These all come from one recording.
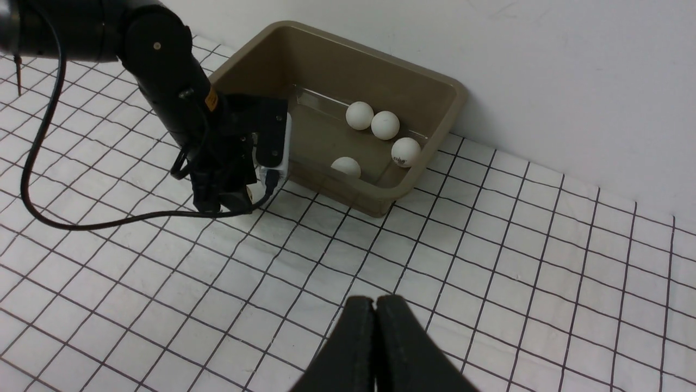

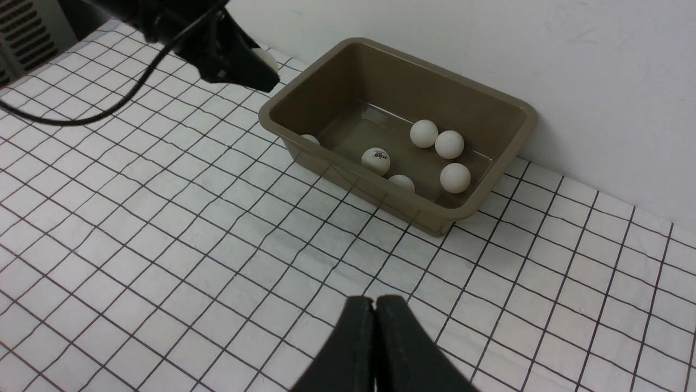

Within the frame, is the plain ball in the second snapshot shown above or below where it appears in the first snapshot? below
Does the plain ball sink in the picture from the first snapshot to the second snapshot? yes
